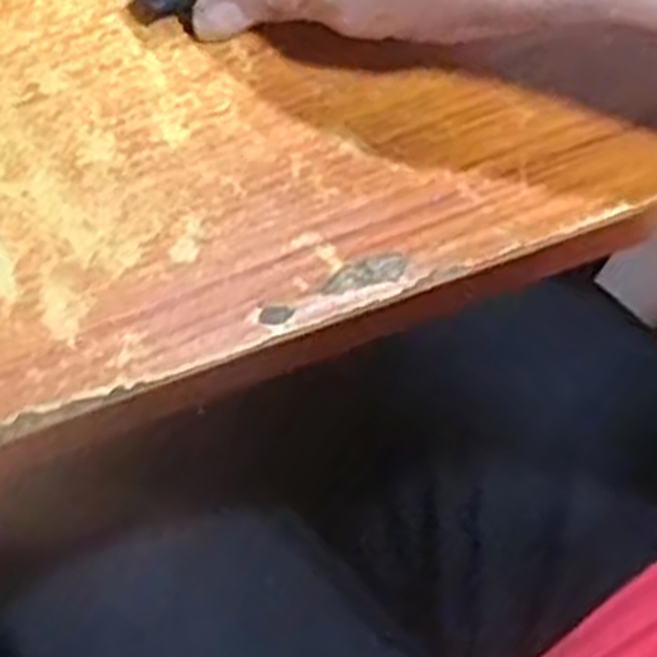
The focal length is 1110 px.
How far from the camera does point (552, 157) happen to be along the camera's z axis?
321 mm

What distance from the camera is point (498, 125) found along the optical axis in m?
0.324

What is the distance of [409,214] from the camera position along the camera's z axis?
0.311m

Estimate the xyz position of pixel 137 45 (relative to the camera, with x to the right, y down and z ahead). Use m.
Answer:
(-0.057, -0.083, 0.326)

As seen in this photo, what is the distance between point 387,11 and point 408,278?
0.070 m

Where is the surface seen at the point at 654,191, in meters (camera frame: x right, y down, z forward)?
(0.087, -0.037, 0.319)

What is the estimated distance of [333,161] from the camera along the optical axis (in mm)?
315

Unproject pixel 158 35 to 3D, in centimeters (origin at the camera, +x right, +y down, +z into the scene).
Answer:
(-5.1, -8.7, 32.8)

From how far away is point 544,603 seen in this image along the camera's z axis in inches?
18.30

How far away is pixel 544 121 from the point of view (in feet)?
1.069

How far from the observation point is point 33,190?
12.01 inches

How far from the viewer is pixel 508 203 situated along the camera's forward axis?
1.029ft

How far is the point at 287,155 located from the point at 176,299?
0.053m

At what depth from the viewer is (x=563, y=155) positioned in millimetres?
322

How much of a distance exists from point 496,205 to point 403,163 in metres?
0.028
